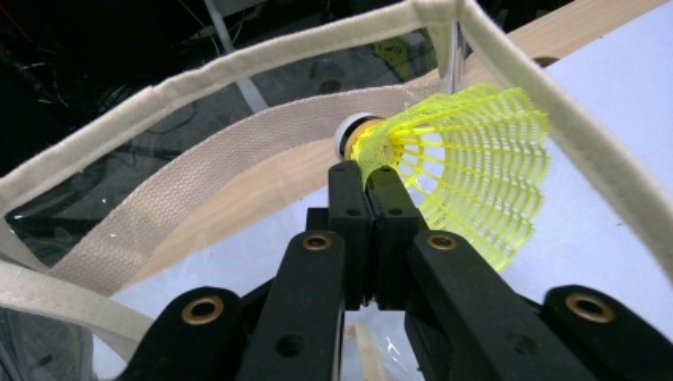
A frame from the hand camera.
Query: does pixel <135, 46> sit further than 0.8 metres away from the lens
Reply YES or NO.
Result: YES
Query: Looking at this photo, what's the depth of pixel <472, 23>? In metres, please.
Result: 0.11 metres
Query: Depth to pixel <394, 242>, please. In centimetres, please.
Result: 8 centimetres
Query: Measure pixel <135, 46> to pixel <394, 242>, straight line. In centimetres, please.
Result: 160 centimetres
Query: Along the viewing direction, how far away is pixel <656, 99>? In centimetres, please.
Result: 34 centimetres
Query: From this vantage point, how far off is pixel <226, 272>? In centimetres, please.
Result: 29 centimetres
